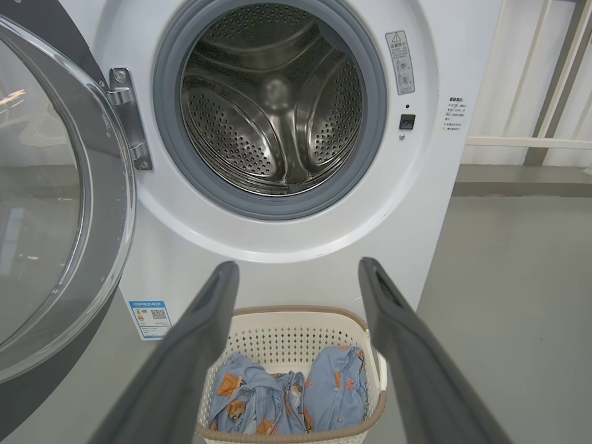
**Question:** Check whether point (396, 226) lies at a greater depth than point (457, 114).
**Answer:** Yes.

**Question:** camera to point (299, 412) distance pls
Tell me briefly.
**Answer:** Roughly 485 mm from the viewpoint.

**Question:** Does point (522, 94) sit beyond the 2000 mm mark from the camera?
**Answer:** No.

**Question:** How far away does point (250, 285) sit from the point where this was shot? Tell me briefly.
**Answer:** Around 549 mm.

**Question:** How far off is point (558, 330) from whoever took this picture? Answer in a sentence.
**Answer:** It's 651 mm away.

**Question:** distance camera point (562, 390)
Tell me briefly.
**Answer:** 529 mm.

